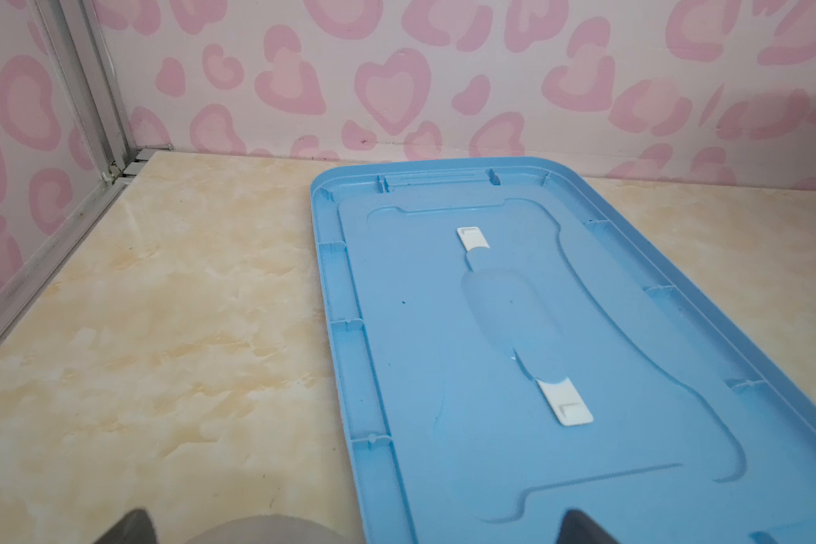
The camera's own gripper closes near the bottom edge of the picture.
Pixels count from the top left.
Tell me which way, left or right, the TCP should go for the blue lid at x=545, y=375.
right
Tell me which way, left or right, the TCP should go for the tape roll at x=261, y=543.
left
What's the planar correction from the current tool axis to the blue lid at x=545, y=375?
right by 4.5 in and down by 2.3 in
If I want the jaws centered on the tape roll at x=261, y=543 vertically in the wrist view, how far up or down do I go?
down by 1.7 in
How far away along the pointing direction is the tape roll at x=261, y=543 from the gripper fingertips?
around 1.1 in
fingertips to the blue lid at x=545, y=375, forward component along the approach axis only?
around 5.2 in
